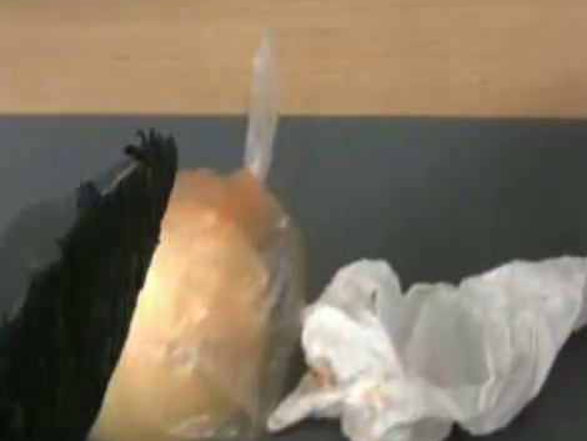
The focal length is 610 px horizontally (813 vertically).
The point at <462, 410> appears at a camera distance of 7.6 in.
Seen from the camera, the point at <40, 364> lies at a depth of 3.4 in.
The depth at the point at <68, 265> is 3.6 in.
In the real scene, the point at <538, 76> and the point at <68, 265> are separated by 12.3 in, point to point.
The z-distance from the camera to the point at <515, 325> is 8.2 in.
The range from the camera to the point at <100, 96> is 15.9 in.
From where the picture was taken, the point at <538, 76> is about 13.4 in away.
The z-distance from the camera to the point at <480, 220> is 10.8 in.
